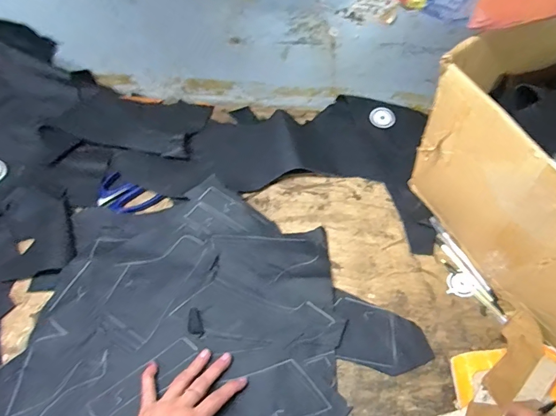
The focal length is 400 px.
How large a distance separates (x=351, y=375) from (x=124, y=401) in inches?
10.15

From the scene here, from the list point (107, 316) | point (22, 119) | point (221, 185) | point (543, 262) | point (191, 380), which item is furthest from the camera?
point (22, 119)

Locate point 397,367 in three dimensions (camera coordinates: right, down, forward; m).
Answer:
(0.146, 0.196, 0.464)

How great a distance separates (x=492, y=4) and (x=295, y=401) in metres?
0.47

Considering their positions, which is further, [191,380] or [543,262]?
[191,380]

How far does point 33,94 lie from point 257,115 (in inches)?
13.92

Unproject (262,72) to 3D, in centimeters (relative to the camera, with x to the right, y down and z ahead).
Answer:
(-2.1, -22.5, 70.1)

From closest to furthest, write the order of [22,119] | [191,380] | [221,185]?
[191,380]
[221,185]
[22,119]

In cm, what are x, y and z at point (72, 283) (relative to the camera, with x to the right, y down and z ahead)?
(-25.3, 9.8, 54.5)

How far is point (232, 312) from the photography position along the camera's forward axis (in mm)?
513

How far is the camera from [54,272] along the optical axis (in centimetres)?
56.5

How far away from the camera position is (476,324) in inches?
19.16

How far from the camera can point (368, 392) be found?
1.480 feet

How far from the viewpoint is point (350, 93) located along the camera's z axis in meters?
0.71

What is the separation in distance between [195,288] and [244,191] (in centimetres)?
16.2

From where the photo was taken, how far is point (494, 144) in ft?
1.27

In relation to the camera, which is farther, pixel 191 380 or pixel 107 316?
pixel 107 316

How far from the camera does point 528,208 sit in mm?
375

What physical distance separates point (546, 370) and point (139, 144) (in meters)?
0.64

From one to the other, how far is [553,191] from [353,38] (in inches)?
15.70

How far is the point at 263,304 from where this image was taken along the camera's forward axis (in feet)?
1.70

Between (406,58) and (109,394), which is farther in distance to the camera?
(406,58)

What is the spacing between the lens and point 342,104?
2.313 feet
